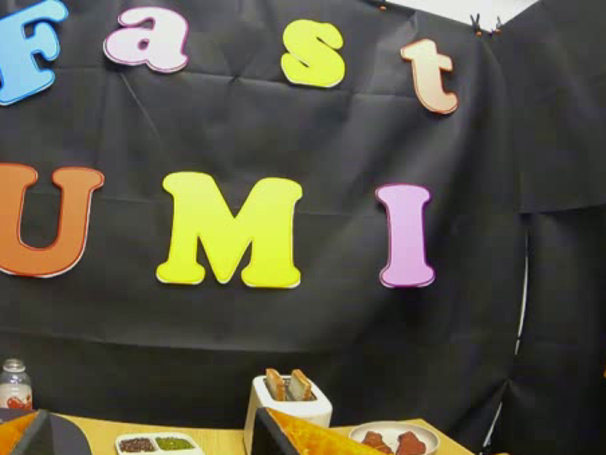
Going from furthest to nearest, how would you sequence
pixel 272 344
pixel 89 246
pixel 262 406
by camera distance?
pixel 272 344 > pixel 89 246 > pixel 262 406

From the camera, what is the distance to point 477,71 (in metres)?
1.13

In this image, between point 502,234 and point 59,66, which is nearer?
point 59,66

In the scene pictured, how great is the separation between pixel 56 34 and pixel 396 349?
1.25 metres

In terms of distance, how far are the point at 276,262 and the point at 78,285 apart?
0.46 meters

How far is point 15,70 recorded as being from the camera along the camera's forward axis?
83.1cm

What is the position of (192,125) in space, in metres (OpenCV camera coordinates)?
(-0.250, -0.274, 0.955)

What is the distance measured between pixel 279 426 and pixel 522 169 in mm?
1165

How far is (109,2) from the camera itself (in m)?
0.93

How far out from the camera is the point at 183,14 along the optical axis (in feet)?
3.24

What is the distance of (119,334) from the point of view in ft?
2.78

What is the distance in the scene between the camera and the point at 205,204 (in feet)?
3.11

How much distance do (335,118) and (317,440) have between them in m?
1.02

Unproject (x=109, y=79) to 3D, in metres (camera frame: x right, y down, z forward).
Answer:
(-0.446, -0.415, 0.902)

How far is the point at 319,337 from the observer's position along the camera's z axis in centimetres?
99.7

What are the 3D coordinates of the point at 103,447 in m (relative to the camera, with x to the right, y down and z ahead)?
(-0.336, 0.473, 0.636)

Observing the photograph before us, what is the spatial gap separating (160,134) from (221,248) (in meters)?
0.33

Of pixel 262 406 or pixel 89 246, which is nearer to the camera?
pixel 262 406

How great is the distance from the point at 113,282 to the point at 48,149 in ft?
1.27

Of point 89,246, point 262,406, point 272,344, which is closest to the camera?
point 262,406

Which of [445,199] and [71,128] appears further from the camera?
[445,199]

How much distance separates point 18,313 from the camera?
76.8 centimetres

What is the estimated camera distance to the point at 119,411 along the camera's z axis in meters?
0.83
